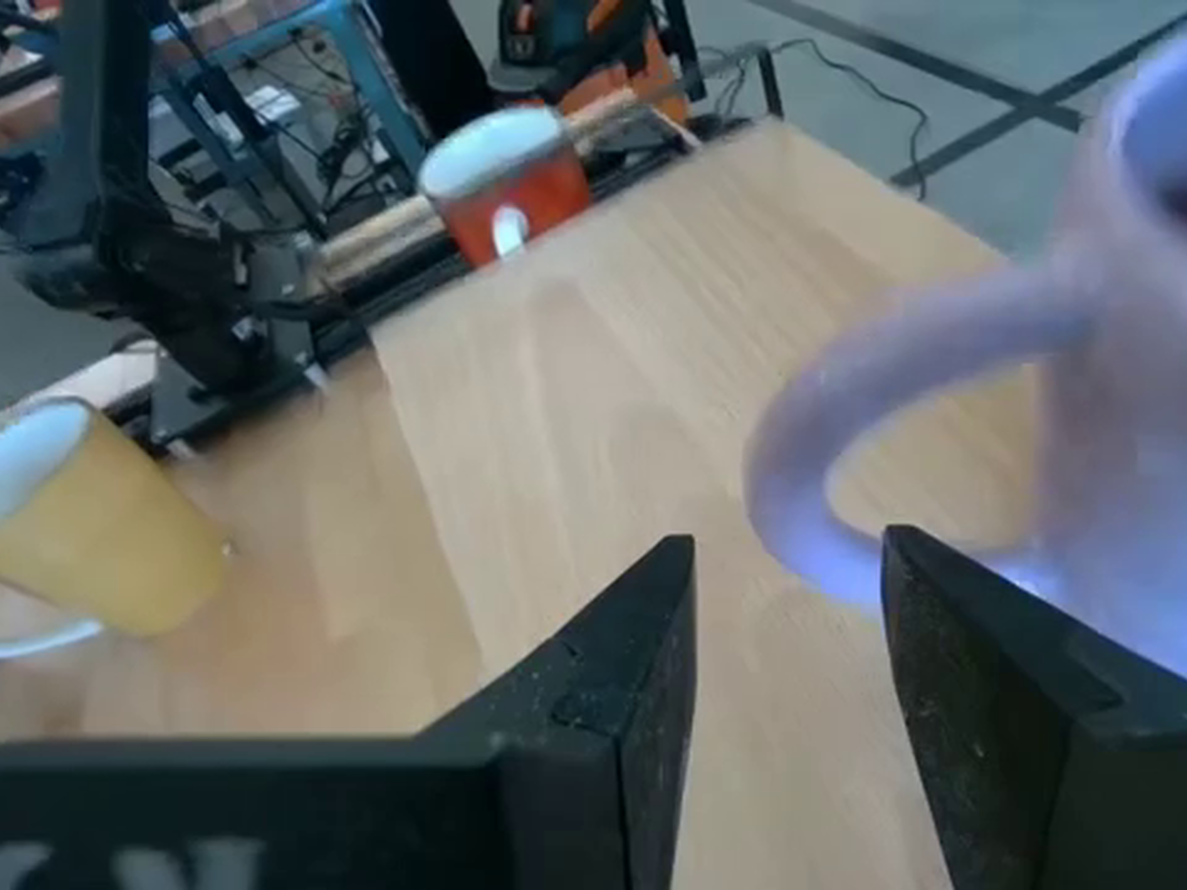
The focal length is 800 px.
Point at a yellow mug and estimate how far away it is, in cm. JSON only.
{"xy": [55, 517], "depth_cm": 38.6}
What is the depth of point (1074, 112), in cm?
191.4
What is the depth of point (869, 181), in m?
0.297
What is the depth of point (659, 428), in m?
0.241
